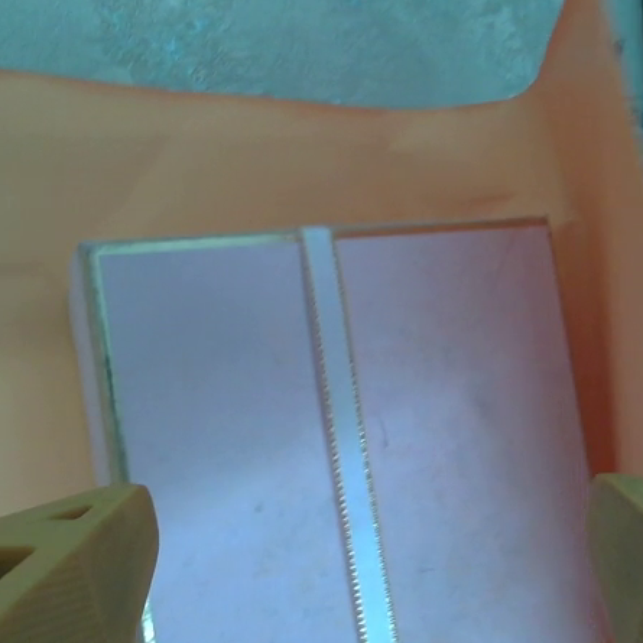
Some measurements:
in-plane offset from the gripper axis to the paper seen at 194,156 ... Left 6.3 centimetres, up 2.8 centimetres
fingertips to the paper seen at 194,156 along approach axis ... 13.7 centimetres
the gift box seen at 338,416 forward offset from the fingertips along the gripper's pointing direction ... 4.8 centimetres
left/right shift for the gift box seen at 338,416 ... Left 0.7 centimetres
